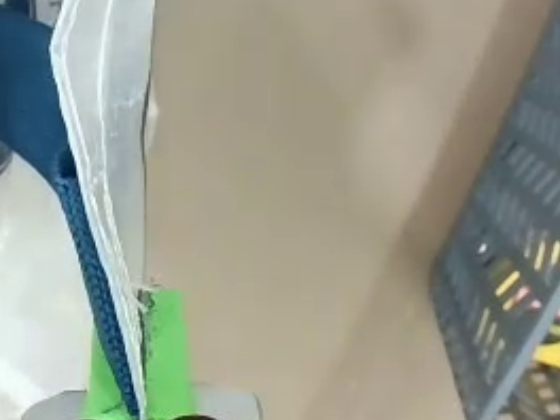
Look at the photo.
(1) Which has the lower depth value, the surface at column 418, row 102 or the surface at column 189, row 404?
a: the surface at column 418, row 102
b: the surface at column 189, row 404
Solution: b
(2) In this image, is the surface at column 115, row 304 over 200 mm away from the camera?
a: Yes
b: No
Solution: b
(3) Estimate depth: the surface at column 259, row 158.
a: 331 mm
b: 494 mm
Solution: a
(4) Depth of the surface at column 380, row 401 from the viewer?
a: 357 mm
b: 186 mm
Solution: a
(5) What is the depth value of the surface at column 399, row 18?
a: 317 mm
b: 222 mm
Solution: a
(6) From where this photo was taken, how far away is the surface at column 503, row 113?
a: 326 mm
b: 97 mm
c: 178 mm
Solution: a
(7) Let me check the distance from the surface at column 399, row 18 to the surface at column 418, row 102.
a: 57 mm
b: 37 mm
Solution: b
